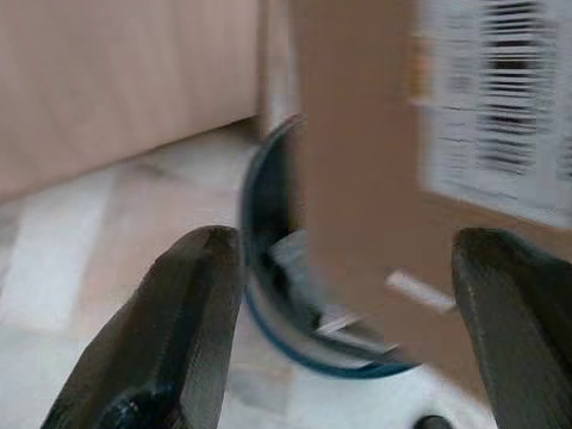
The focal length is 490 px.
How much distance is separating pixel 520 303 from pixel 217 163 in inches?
31.00

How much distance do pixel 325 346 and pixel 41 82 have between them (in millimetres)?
414

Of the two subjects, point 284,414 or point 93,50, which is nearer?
point 93,50

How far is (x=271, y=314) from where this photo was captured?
491 millimetres

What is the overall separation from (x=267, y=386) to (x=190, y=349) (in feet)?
2.16

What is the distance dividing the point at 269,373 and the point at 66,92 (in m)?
0.45

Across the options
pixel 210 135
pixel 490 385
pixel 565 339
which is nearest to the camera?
pixel 565 339

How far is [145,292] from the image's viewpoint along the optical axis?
0.07m

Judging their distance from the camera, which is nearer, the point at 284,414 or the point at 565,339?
the point at 565,339

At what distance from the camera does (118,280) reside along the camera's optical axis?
733 mm

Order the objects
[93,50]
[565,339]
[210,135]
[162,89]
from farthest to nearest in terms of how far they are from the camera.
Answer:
[210,135] → [162,89] → [93,50] → [565,339]

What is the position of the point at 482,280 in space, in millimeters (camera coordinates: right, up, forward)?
(35, -12, 85)

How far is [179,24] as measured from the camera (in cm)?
54.2

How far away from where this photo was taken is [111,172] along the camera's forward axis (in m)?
0.81

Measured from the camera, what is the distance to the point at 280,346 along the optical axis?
51.4cm

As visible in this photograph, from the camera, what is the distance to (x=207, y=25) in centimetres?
55.8

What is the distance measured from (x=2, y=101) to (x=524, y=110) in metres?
0.57

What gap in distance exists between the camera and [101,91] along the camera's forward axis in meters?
0.58

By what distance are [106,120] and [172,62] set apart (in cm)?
12.0

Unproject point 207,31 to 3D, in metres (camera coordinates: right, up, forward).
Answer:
(-0.090, 0.212, 0.565)

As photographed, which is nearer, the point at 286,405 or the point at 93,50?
the point at 93,50

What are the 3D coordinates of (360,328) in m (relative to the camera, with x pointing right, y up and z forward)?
(0.071, -0.109, 0.461)

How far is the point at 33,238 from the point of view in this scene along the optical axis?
2.449 ft
